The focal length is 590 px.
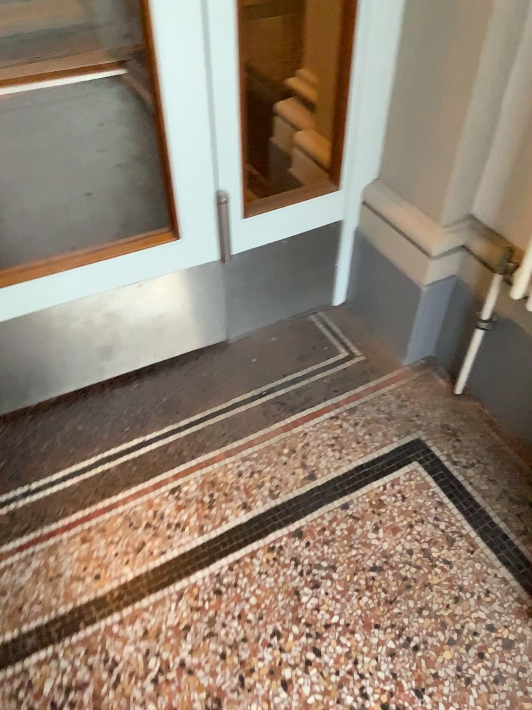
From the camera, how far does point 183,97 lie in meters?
1.23

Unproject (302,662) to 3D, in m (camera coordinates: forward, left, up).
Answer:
(1.17, -0.07, -0.63)

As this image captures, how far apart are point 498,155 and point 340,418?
754 mm

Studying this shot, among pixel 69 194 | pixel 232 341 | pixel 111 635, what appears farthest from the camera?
pixel 69 194

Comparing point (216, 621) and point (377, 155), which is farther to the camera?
point (377, 155)

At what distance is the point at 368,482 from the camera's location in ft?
4.77

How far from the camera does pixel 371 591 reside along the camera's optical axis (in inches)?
49.8

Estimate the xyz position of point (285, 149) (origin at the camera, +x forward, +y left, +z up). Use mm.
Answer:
(2004, -70, 674)

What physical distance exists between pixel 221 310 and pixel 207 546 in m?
0.67

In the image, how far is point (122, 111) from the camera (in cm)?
297

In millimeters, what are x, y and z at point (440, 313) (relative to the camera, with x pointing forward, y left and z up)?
(1629, -487, 94)

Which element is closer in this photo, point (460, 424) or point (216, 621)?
point (216, 621)

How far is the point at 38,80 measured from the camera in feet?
10.6

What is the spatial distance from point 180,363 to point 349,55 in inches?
36.5

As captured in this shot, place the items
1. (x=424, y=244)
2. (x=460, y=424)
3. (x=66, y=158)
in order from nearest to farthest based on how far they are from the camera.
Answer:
(x=424, y=244) → (x=460, y=424) → (x=66, y=158)

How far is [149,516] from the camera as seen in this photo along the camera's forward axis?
1387 millimetres

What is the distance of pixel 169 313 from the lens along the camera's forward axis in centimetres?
161

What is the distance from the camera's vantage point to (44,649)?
1.19m

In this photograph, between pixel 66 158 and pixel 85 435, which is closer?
pixel 85 435

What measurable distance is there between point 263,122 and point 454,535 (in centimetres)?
155

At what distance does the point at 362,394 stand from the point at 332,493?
13.0 inches

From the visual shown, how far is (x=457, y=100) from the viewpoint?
1.26 meters

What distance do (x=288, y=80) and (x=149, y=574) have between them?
5.03ft
